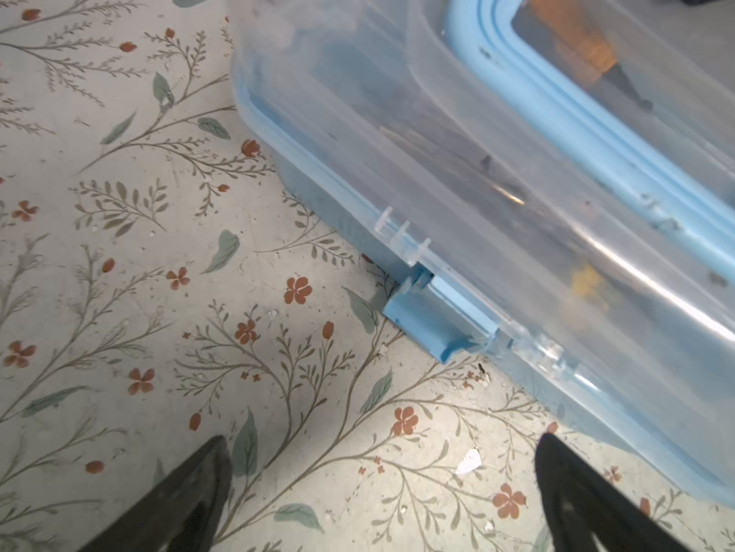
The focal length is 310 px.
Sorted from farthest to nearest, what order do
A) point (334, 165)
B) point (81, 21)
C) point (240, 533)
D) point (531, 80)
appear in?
point (81, 21)
point (240, 533)
point (334, 165)
point (531, 80)

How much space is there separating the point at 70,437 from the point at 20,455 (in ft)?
0.07

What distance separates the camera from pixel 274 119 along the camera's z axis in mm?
126

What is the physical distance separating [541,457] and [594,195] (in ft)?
0.23

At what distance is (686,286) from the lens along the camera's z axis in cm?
7.4

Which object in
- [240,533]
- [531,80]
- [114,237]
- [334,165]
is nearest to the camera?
[531,80]

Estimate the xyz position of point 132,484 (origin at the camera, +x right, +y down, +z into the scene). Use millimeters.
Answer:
(-120, 100, 165)

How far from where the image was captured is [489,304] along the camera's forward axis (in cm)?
11.5

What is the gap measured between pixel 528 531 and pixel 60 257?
305 mm

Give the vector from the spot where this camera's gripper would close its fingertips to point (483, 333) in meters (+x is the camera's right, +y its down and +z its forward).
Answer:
(0.042, -0.030, 0.027)

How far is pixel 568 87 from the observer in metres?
0.08

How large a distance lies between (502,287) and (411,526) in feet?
0.46

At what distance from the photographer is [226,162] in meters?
0.20

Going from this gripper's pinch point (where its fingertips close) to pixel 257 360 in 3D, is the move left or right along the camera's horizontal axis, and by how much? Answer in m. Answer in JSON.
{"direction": "left", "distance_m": 0.066}

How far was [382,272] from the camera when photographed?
19.8 centimetres

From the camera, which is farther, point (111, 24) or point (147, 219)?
point (111, 24)

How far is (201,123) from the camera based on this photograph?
0.684 feet

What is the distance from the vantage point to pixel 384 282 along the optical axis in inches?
7.74

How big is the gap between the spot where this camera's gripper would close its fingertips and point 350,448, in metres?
0.09

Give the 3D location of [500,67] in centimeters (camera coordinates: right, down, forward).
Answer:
(3.4, -4.9, 7.7)

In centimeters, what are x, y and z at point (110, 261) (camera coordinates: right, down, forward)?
(-14.8, -0.8, 18.7)

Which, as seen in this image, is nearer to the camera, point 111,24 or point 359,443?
point 359,443

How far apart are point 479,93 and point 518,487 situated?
0.648 feet

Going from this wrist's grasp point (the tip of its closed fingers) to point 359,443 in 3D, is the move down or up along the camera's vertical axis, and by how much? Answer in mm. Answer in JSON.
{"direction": "down", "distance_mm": 38}

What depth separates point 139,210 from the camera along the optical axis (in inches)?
7.63

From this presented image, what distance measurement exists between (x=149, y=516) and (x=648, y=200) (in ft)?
0.43

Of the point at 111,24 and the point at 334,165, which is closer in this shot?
the point at 334,165
